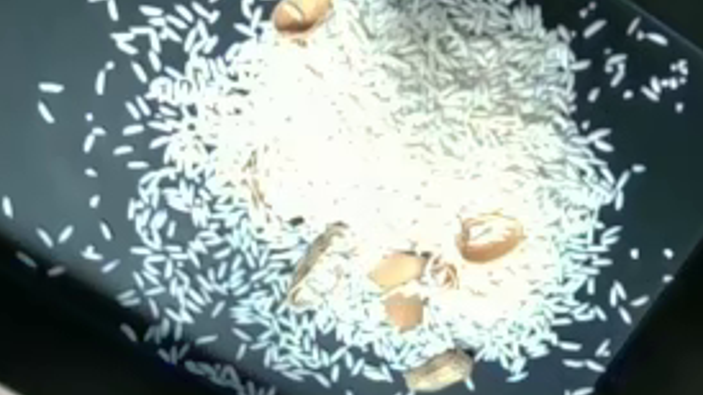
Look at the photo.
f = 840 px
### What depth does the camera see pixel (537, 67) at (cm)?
Around 23.7cm.

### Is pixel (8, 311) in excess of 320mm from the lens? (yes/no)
No.

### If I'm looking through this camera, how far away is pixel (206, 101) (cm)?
24.2cm, roughly.

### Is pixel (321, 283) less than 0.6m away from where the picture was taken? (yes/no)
Yes.

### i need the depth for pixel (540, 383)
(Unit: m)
Roughly 0.259m.

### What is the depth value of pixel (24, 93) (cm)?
Close to 24.4cm.

